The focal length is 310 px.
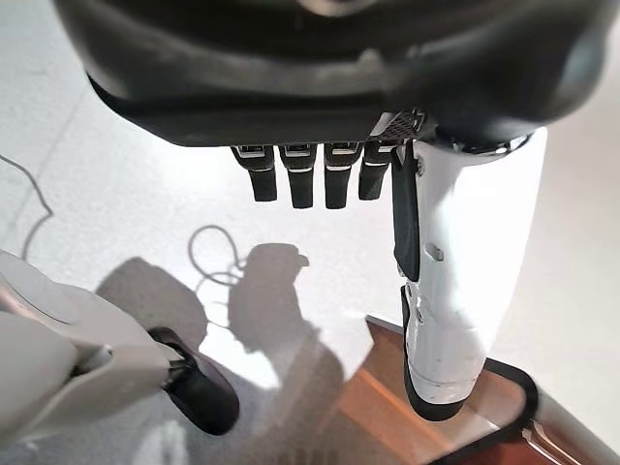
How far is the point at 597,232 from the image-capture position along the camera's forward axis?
0.664 meters

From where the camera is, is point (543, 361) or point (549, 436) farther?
point (543, 361)

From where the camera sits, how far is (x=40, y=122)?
510 millimetres

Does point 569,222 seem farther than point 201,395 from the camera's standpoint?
Yes

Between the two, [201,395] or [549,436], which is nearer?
[549,436]

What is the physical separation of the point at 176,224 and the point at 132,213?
0.069 metres

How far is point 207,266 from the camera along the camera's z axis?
1.618 feet

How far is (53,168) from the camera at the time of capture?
19.44 inches

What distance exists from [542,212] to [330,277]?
0.471m

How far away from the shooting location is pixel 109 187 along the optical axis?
0.500 metres

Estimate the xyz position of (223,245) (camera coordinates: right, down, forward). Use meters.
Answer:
(-0.154, 0.029, 0.508)

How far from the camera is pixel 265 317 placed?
1.611 feet

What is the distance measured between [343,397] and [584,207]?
65.1 cm

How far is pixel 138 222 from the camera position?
492mm

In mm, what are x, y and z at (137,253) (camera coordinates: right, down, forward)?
(-276, 40, 478)

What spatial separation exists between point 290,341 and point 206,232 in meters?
0.221

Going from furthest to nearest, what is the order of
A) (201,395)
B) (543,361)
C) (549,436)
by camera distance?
(543,361), (201,395), (549,436)

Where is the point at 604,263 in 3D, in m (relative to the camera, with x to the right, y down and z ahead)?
(0.599, 0.076, 0.646)

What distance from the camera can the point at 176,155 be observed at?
0.535 meters

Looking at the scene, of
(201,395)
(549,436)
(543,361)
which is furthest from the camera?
(543,361)

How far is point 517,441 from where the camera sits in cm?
17.7

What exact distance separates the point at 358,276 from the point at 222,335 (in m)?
0.241

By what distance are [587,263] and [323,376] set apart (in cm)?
58.7
